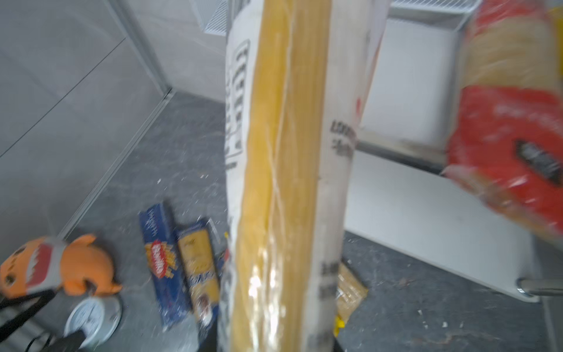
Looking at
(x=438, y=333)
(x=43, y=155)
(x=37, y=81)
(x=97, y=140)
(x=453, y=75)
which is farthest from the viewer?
(x=97, y=140)

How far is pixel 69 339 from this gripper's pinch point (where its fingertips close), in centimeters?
29.6

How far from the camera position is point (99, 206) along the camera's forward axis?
566 millimetres

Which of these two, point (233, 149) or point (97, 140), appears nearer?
point (233, 149)

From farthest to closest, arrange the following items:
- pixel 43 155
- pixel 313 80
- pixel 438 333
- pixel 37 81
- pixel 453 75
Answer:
pixel 43 155, pixel 37 81, pixel 438 333, pixel 453 75, pixel 313 80

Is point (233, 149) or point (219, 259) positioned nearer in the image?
point (233, 149)

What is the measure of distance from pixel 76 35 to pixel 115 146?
0.987 feet

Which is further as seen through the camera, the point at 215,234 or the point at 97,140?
the point at 97,140

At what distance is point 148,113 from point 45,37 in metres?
0.313

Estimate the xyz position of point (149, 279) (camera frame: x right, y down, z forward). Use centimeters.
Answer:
(-29.0, 23.4, 47.5)

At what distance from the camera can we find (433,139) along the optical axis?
19.1cm

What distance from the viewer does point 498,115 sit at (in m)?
0.158

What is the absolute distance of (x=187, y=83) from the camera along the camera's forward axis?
0.732m

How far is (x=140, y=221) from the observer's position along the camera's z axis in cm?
50.2

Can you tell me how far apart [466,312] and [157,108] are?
1.056m

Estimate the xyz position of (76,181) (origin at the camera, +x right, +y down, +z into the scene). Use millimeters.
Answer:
(-586, 14, 597)

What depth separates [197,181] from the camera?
580 mm

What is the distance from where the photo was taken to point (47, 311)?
0.461 m

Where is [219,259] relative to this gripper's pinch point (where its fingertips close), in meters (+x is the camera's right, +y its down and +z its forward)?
(-0.123, 0.141, 0.390)

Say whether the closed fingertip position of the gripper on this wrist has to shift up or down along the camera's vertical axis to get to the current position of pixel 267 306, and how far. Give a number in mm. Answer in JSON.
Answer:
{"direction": "up", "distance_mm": 22}

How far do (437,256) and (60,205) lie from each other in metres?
0.973

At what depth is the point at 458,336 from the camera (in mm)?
399

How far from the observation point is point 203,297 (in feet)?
1.388

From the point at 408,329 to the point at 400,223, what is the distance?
20.0 centimetres

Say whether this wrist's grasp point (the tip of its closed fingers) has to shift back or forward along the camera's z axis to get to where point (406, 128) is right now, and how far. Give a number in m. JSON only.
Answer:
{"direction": "forward", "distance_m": 0.105}

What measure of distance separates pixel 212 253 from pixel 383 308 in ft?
1.329

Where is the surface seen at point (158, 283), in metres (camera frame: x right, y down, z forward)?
(-0.243, 0.220, 0.429)
